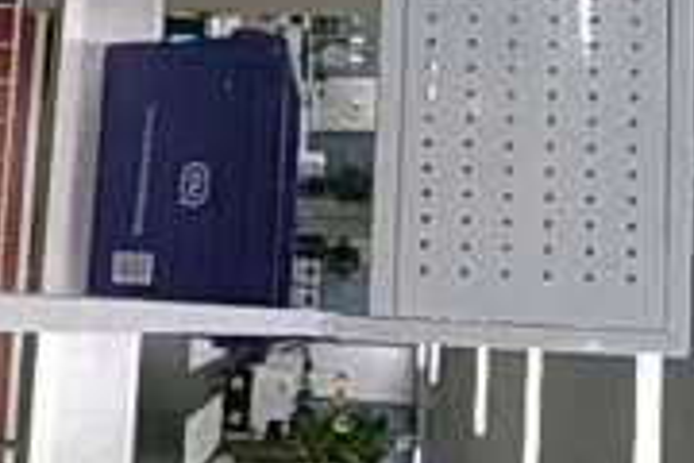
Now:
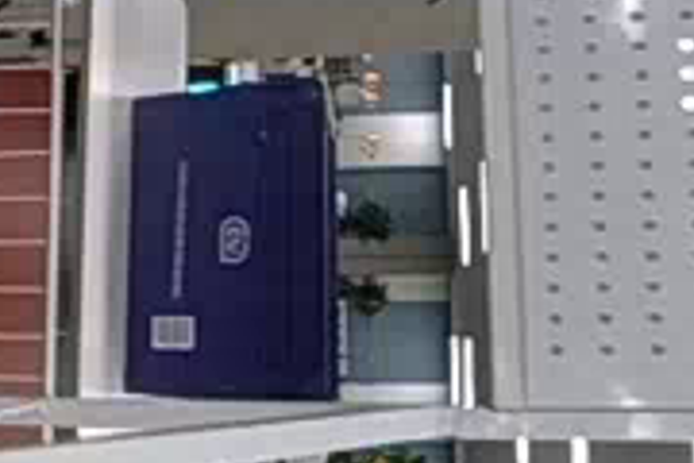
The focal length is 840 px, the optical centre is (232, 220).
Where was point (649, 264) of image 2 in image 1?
[506, 202]
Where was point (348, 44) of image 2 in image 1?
[329, 4]
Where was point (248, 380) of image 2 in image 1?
hidden
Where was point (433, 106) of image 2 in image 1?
hidden
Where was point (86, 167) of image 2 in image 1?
[58, 106]
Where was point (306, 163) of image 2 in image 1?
[266, 115]
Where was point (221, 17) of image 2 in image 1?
out of view
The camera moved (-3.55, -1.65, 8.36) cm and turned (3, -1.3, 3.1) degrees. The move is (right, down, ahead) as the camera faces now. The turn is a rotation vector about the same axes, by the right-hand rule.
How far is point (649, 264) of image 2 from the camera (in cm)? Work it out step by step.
Match in image 1: (506, 202)
Lens distortion: small
With the camera's turn undone = (506, 202) rotated by (-3, 1.3, -3.1) degrees = (527, 231)
Disparity in x = 527 − 649 = -122 px
Pixels from centre = 527 − 232 = 295 px
Depth = (focal length × move right − pixels from centre × move ahead) / disparity = (840 × (-3.55) − 295 × 8.36) / (-122) = (-2982 − 2466.2) / (-122) = -5448.2 / (-122) = 44.7 cm
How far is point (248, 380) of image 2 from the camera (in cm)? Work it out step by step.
Match in image 1: hidden, so can't triangulate
Depth by eye ≈ 130.0 cm
